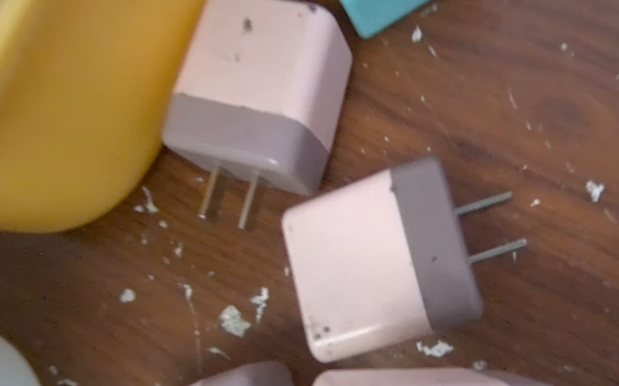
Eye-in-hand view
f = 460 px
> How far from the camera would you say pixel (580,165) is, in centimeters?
13.4cm
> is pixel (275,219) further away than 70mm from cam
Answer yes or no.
yes
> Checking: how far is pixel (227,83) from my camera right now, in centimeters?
14.7cm
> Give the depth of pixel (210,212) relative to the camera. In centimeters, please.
16.8cm
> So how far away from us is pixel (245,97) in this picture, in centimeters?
14.5cm
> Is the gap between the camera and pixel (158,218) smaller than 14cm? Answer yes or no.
no
